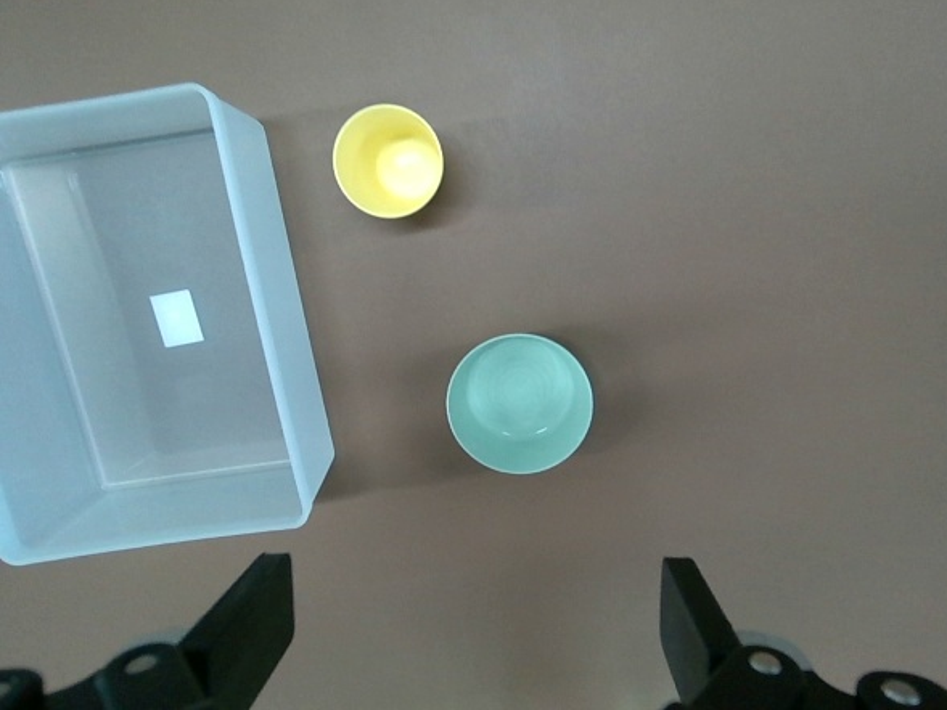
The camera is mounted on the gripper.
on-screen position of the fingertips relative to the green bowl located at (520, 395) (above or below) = Below
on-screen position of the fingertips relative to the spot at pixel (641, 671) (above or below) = Above
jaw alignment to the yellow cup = Left: 9.7 cm / up: 17.5 cm
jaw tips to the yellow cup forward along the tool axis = 35.6 cm
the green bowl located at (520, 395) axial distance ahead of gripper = 38.8 cm
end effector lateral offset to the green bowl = Right: 1.0 cm
